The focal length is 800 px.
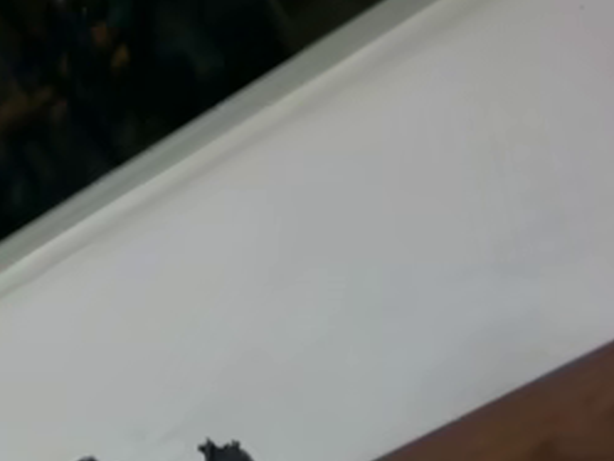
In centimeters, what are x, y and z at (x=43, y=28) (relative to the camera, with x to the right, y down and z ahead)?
(-35.7, -27.7, 104.2)

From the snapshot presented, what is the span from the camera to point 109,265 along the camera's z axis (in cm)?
65.6

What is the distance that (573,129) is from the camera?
0.697 metres

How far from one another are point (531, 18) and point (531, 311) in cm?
26.3

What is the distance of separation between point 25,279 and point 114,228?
89 mm

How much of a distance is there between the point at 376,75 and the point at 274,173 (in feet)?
0.356

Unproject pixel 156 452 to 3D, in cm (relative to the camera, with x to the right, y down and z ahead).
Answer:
(-14.2, 21.0, 74.3)

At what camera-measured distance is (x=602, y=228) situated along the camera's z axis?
2.441 feet

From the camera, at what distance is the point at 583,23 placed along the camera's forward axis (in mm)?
658

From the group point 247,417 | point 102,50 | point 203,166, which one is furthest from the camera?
point 102,50

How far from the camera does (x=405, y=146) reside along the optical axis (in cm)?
67.1

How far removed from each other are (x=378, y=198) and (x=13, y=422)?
382 millimetres

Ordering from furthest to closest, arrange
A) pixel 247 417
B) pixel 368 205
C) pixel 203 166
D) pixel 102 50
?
pixel 102 50, pixel 247 417, pixel 368 205, pixel 203 166

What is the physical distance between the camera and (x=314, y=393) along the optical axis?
2.477ft

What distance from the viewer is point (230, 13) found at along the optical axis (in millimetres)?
1080

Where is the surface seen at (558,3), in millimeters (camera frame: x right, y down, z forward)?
(182, -170, 648)

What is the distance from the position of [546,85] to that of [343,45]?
161 mm

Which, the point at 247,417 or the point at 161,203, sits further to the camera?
the point at 247,417

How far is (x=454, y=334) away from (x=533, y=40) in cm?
26.3

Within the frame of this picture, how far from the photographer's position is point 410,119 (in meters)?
0.663

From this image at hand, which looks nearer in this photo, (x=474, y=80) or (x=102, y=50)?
(x=474, y=80)

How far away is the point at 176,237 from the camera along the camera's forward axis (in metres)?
0.660

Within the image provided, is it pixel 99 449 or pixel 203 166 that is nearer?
pixel 203 166
